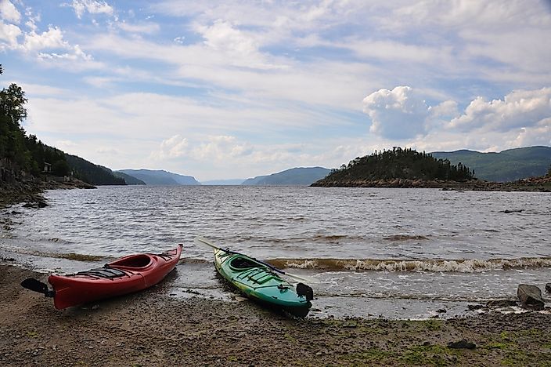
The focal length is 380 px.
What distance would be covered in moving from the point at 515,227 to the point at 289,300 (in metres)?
23.9

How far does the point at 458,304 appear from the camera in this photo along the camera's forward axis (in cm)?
953

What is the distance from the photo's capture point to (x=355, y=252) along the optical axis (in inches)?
655

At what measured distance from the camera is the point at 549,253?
16406 millimetres

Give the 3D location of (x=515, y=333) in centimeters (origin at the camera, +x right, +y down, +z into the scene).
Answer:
(457, 286, 726)

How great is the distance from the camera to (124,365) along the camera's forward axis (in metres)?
5.80

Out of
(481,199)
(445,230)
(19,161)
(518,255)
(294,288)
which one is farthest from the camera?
(19,161)

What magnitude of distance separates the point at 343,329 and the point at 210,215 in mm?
29117

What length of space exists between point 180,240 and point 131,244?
2398mm

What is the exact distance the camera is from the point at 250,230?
24266mm

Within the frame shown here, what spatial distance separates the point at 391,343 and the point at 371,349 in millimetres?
512

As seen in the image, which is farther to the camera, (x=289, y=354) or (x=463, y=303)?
(x=463, y=303)

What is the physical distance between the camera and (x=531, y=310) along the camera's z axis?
8828mm

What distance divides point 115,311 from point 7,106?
265 feet

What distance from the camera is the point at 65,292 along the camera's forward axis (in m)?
8.22

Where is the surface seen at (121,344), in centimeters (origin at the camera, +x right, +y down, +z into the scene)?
(-269, 281, 667)

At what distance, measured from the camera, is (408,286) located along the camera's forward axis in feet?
37.1

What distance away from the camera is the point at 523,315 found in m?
8.34

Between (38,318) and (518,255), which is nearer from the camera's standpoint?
(38,318)

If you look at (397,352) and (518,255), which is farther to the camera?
(518,255)

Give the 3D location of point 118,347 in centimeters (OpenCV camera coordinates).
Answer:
(-269, 281, 653)

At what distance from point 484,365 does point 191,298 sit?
672 centimetres

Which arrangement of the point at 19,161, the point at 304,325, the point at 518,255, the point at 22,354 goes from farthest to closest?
the point at 19,161
the point at 518,255
the point at 304,325
the point at 22,354
